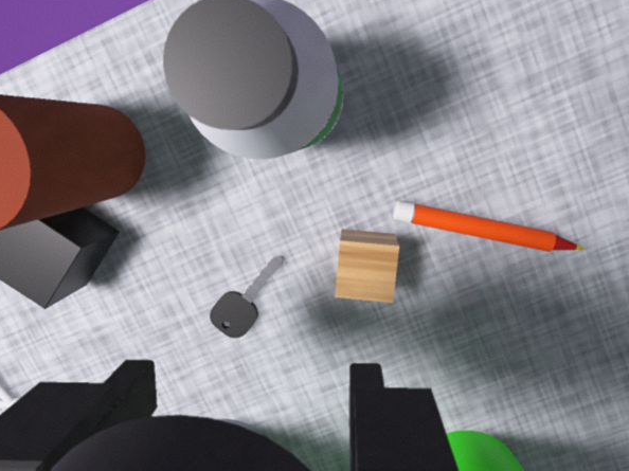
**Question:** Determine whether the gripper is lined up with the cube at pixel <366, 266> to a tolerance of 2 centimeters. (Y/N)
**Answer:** N

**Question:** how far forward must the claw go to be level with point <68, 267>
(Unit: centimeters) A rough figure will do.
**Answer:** 5 centimeters

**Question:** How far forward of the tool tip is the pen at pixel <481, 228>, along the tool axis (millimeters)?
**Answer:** 74 millimeters

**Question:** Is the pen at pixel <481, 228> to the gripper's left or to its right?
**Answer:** right

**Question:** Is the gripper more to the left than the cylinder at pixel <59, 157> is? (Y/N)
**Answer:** N

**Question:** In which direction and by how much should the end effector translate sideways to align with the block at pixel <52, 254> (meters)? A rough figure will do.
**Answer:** 0.10 meters left

